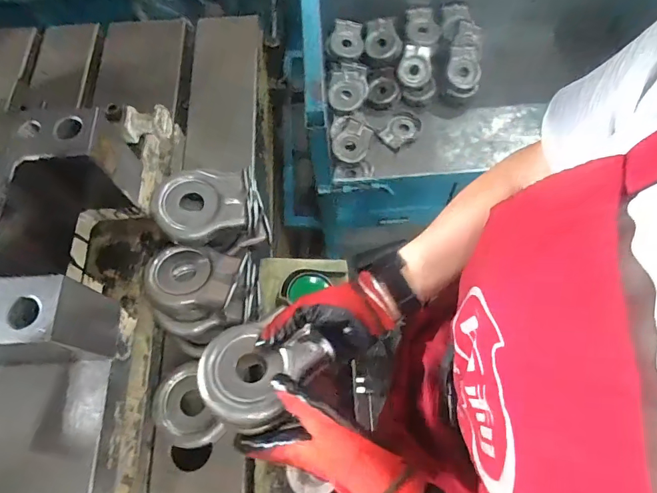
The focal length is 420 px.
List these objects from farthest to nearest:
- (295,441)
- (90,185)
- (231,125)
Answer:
(231,125)
(90,185)
(295,441)

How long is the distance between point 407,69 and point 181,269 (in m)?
0.921

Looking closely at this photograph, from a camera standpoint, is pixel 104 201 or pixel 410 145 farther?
pixel 410 145

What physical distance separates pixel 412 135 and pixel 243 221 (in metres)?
0.781

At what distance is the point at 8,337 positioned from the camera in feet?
1.121

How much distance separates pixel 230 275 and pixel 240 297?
3.1 centimetres

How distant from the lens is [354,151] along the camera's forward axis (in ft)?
3.703

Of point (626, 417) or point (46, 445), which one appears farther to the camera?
point (46, 445)

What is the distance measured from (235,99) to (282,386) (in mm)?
768

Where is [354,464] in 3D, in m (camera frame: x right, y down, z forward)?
(0.021, 0.175, 0.340)

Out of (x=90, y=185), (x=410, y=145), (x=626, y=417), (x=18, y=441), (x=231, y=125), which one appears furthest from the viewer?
(x=410, y=145)

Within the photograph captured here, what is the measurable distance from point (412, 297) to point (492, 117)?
0.931 metres

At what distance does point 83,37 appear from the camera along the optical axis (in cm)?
73.8

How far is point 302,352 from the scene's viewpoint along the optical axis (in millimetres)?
432

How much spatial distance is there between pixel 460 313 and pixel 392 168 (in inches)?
34.64

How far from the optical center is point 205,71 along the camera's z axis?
90.0cm

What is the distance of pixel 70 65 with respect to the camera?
0.741 metres

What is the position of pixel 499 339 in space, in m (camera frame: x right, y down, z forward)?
(0.107, 0.058, 0.262)

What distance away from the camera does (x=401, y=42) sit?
1.166 metres

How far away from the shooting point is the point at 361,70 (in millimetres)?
1150

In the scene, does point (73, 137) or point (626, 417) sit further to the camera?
point (73, 137)

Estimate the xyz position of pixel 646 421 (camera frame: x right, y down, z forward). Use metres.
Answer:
(0.138, 0.076, 0.182)

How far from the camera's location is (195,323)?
0.525m
